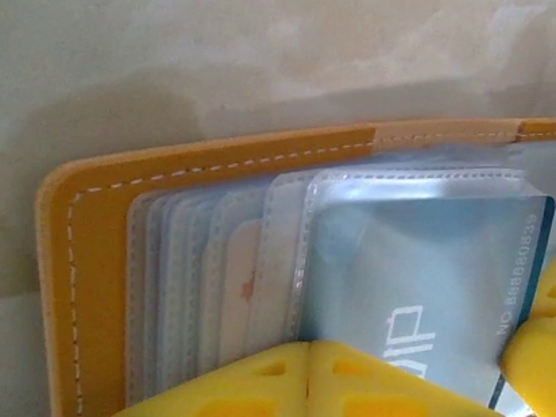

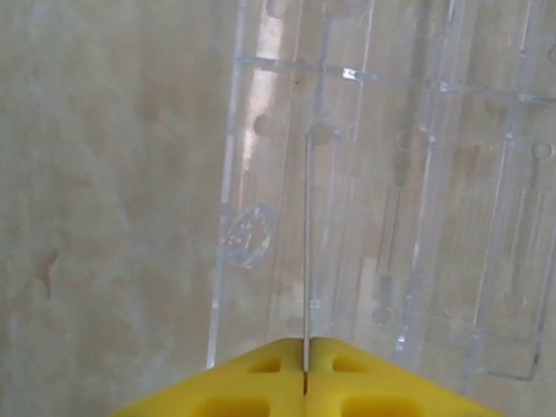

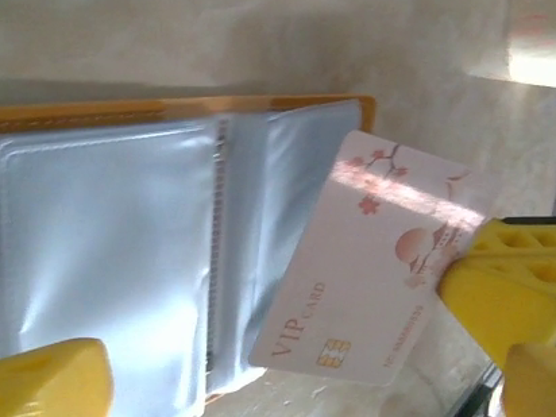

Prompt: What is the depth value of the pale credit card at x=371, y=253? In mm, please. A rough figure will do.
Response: 161

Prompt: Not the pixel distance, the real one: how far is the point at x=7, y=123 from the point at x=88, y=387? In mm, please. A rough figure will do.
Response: 56

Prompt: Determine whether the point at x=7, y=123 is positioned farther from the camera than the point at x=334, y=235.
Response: no

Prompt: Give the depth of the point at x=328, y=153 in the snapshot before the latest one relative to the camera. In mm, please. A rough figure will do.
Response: 227

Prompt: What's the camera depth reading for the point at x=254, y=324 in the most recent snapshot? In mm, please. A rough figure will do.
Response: 182

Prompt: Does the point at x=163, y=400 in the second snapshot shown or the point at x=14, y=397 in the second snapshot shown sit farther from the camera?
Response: point at x=14, y=397 in the second snapshot shown

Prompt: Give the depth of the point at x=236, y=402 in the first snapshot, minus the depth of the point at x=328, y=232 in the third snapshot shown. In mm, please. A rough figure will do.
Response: -83

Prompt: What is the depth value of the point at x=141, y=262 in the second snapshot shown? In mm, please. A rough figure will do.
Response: 267

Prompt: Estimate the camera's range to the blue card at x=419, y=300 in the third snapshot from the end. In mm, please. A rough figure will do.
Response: 99

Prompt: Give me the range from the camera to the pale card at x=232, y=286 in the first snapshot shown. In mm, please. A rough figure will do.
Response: 80

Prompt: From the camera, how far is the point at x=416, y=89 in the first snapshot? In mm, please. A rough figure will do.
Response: 103

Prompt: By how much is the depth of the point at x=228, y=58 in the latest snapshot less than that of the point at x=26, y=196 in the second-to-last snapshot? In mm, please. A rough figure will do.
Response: 127

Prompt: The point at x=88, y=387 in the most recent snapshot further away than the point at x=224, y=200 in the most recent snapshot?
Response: no

